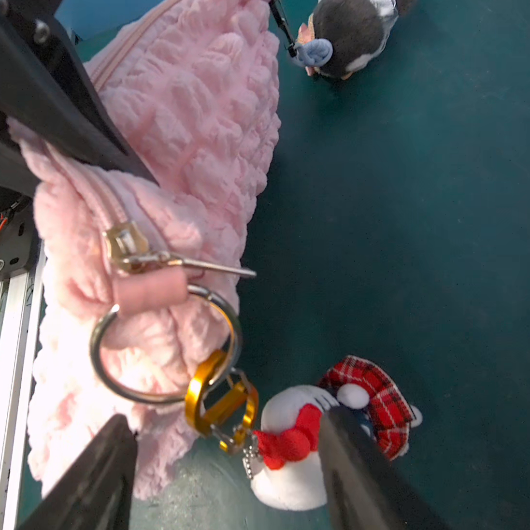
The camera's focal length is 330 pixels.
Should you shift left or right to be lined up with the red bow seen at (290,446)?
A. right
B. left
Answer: A.
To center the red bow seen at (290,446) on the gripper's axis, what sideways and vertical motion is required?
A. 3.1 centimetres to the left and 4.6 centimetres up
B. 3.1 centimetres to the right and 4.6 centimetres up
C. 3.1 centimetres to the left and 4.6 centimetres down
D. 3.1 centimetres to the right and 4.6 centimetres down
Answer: D.
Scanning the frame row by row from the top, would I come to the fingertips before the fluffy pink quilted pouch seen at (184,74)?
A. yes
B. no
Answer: B.
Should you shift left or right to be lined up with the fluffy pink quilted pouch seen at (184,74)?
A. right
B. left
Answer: B.
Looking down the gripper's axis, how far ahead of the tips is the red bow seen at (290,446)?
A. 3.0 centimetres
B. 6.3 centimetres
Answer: A.
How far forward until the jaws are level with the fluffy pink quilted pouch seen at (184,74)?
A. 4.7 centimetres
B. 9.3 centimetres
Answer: B.
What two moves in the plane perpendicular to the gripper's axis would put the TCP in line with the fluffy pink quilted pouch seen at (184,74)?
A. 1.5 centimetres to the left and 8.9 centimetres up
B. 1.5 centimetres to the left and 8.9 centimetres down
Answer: A.
